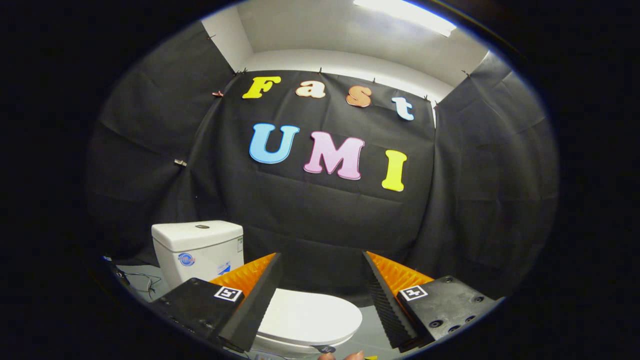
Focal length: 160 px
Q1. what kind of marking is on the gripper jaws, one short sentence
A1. Each jaw has a square black-and-white fiducial tag on it.

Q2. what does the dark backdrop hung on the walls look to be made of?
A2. Black fabric

Q3. What is the Euclidean distance between the surface at (216, 145) and the white tank at pixel (200, 247)? Report lengths in inches.
A3. It comes to 37.0 inches.

Q4. Distance from the surface at (202, 151) to the surface at (344, 199)? Report lengths in inches.
A4. It comes to 42.8 inches.

Q5. How far back from the lens is the surface at (322, 107)? Report lengths in inches.
A5. It's 41.0 inches away.

Q6. How far off is the surface at (322, 107) from the surface at (342, 288)? Report lengths in inches.
A6. Straight line: 56.5 inches.

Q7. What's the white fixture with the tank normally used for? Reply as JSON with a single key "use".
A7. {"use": "going to the bathroom and flushing away waste"}

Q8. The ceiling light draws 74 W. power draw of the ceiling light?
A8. 74 W

